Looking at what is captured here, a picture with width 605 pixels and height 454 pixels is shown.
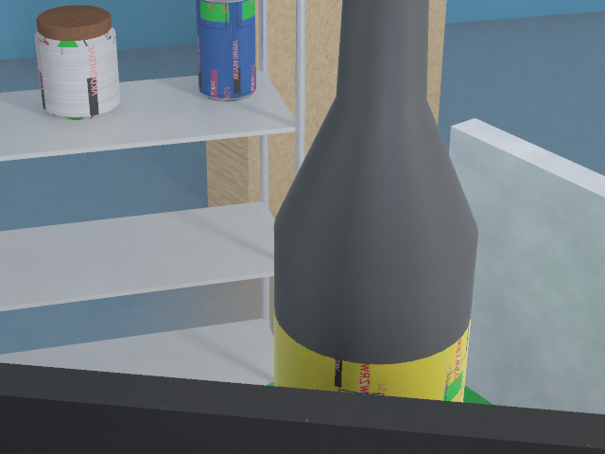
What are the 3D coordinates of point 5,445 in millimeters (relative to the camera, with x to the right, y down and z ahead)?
(-75, 55, 289)

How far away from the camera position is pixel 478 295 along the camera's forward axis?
70.6cm

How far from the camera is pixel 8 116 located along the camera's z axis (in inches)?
49.72

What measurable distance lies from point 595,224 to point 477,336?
0.13 m

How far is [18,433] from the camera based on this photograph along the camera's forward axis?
0.29 meters

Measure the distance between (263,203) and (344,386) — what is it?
106.0 cm

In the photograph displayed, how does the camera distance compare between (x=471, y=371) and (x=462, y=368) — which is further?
(x=471, y=371)

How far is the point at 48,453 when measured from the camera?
288 millimetres

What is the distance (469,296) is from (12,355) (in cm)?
115.5

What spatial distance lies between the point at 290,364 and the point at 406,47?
0.13 m

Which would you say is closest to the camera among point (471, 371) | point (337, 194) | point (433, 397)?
point (337, 194)

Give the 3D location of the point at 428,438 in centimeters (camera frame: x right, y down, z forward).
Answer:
(3.0, 5.0, 27.1)

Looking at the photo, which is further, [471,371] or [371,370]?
[471,371]

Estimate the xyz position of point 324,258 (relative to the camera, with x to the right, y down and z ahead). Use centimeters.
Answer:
(0.8, 1.1, 40.0)

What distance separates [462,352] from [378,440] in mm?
168

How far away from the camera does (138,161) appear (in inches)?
111.68

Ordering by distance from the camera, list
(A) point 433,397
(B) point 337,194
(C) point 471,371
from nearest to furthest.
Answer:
(B) point 337,194
(A) point 433,397
(C) point 471,371

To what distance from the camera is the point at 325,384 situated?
423 millimetres

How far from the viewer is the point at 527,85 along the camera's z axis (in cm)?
329.6

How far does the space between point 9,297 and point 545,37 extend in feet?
8.90

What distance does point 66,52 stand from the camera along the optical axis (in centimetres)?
121.3

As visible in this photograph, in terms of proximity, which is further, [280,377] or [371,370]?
[280,377]

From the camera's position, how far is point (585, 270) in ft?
2.06
